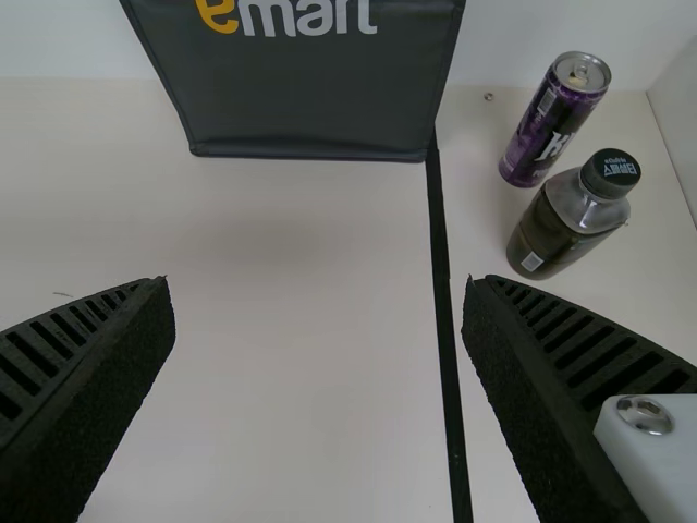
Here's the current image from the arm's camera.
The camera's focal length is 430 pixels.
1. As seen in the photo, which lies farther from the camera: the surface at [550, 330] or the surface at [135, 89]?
surface at [135, 89]
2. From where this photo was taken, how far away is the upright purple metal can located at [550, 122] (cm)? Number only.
42.7
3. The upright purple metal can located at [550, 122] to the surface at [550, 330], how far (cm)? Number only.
40.4
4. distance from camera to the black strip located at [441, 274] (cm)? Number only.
47.3
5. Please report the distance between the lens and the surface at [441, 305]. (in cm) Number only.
45.8
